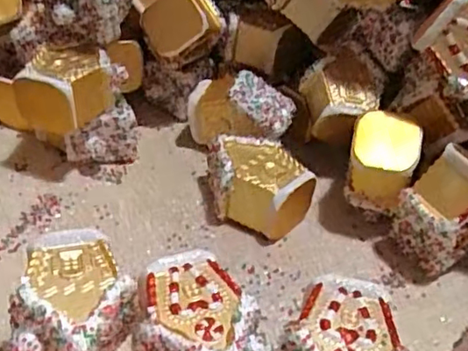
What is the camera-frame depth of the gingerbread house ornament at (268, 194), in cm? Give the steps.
Edges: (207, 180), (316, 180)
Real size across the line of sight ≈ 8.2 cm
Size in the image = 316 − 207 = 109 px
Focal length ≈ 580 px
Distance from the camera = focal length × real size / size in the image = 580 × 8.2 / 109 = 43.6 cm
